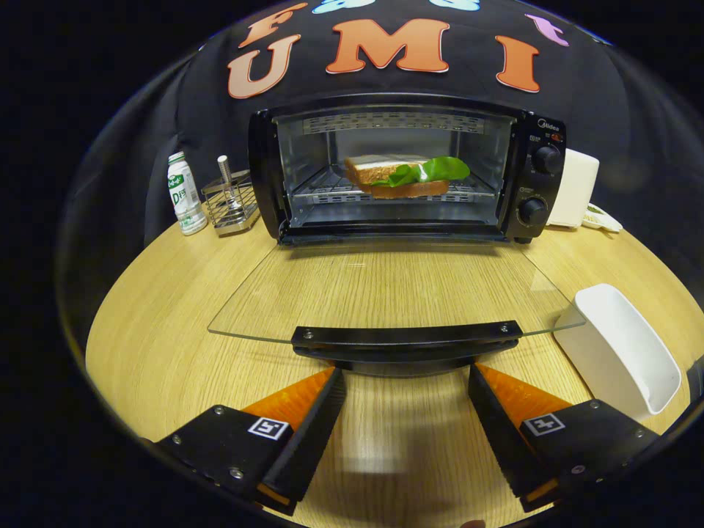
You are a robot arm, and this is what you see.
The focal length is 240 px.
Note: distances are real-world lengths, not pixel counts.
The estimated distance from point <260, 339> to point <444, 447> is 16.5 cm.
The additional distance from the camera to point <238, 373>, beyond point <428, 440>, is 6.1 cm.
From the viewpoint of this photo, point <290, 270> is 26.2 cm away.
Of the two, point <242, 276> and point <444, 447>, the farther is point <242, 276>.
